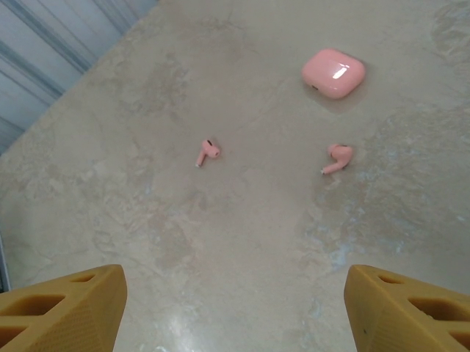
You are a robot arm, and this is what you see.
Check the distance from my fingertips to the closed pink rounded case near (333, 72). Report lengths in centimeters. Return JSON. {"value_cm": 25.1}
